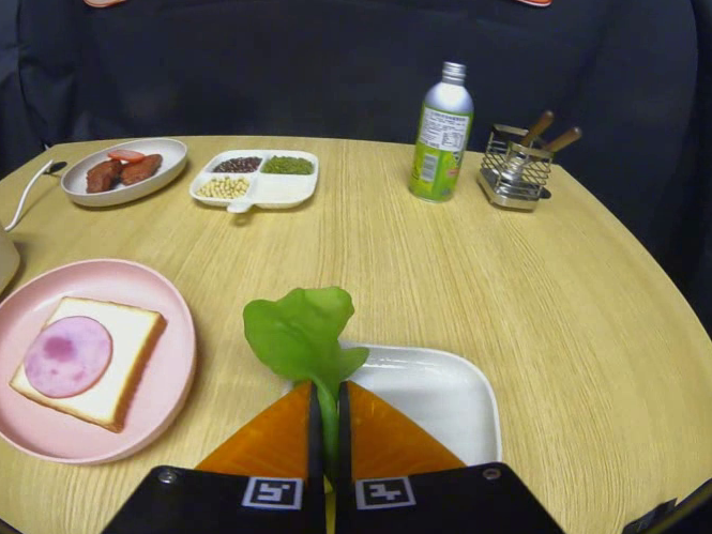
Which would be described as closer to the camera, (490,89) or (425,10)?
(425,10)

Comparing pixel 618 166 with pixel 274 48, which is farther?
pixel 618 166

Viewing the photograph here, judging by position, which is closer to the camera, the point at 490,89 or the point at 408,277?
the point at 408,277

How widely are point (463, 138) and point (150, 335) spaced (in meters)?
0.414

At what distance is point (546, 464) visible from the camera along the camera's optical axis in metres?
0.170

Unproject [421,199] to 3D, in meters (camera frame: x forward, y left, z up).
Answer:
(0.473, -0.091, 0.106)

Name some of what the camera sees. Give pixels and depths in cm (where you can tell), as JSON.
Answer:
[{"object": "floppy green lettuce leaf", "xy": [300, 330]}, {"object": "white rectangular tray", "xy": [440, 390], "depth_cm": 22.4}]

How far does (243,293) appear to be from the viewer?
0.300 m

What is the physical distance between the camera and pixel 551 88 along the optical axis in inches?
22.56

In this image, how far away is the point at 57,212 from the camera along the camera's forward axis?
0.363m

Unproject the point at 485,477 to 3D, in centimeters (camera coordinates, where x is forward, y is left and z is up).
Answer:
(6.8, -3.3, -6.1)

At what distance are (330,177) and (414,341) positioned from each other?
34.1 cm

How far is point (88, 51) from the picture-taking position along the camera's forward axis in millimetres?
544

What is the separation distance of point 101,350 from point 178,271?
13.6 cm

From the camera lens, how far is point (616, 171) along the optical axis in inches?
25.89

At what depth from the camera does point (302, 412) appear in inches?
4.73

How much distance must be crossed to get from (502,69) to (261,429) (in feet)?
2.537

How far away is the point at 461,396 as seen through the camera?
0.719ft
